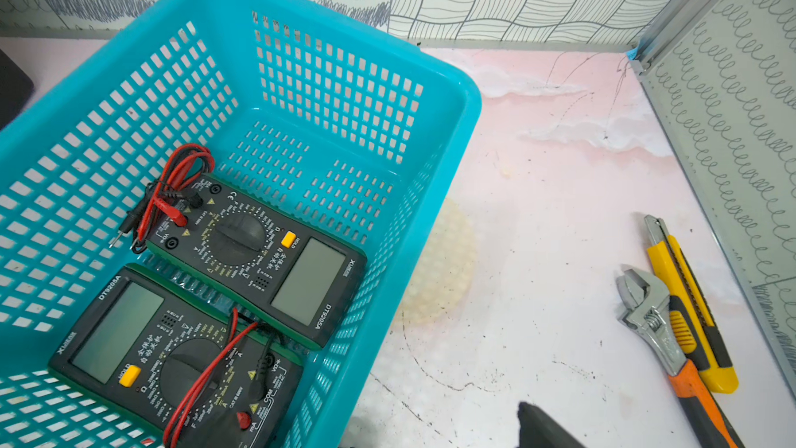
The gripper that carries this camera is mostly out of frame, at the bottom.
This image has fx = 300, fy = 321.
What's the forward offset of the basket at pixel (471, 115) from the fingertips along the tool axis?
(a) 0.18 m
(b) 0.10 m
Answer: (a)
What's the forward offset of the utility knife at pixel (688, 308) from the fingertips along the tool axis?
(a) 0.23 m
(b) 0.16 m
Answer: (b)
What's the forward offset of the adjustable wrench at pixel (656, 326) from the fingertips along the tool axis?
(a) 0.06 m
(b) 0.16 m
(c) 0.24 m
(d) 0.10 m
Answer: (b)
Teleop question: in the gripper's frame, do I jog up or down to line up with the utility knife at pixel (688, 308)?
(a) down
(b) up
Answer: (a)
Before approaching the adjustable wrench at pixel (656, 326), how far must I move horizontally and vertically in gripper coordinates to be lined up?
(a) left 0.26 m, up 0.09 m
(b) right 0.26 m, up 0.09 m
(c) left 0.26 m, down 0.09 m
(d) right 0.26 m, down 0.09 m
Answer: (d)
